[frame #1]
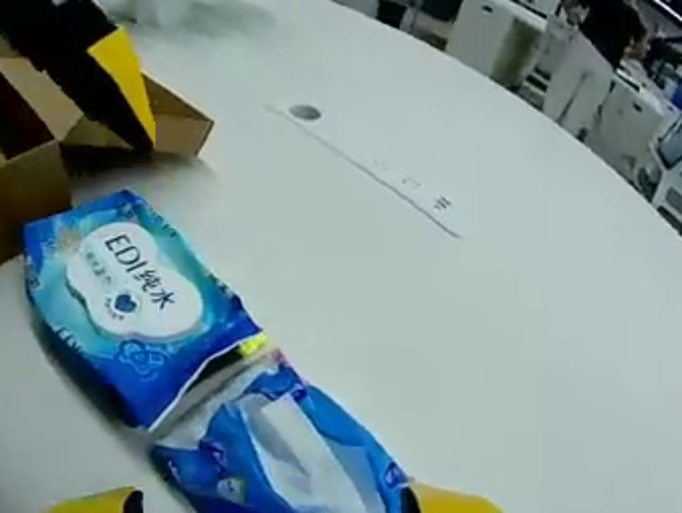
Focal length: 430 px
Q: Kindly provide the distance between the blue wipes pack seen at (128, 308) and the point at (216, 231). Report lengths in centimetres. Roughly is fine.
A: 13
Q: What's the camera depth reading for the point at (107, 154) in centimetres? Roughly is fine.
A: 39
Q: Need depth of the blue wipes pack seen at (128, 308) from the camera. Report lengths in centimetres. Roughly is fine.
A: 24
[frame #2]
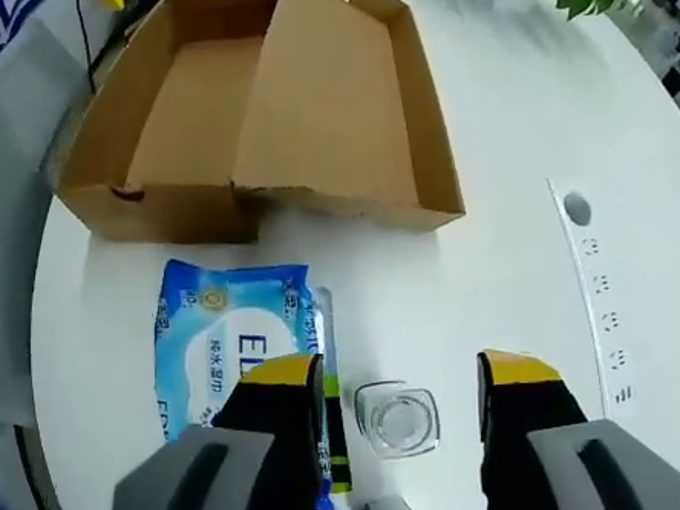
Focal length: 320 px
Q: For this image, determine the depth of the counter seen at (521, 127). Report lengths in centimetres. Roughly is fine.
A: 31
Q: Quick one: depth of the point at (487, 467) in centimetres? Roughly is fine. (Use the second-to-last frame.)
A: 28
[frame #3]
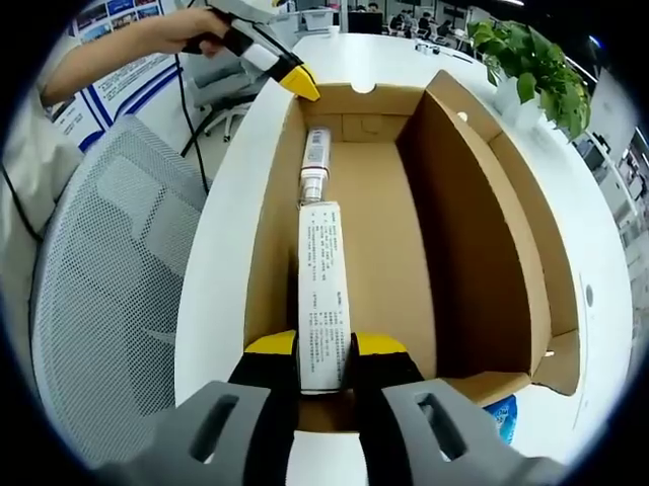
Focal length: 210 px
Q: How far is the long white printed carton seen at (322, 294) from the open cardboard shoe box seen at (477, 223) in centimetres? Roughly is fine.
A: 12
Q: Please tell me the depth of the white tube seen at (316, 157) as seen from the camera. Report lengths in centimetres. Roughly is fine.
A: 21
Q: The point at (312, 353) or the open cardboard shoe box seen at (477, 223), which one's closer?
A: point at (312, 353)
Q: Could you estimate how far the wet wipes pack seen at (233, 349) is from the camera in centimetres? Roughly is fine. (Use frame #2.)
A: 19
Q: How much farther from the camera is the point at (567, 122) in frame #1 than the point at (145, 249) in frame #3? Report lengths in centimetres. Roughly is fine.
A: 214
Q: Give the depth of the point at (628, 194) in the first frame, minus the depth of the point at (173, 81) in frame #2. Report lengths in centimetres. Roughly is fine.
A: 42
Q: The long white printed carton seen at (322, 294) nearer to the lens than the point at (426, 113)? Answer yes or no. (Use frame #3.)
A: Yes.
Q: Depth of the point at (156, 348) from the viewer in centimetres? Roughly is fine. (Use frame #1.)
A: 23
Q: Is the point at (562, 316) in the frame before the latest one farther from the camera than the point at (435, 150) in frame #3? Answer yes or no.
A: Yes.
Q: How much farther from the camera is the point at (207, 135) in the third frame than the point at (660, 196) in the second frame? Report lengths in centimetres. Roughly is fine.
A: 133
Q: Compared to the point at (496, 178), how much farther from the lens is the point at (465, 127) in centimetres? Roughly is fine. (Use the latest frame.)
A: 5
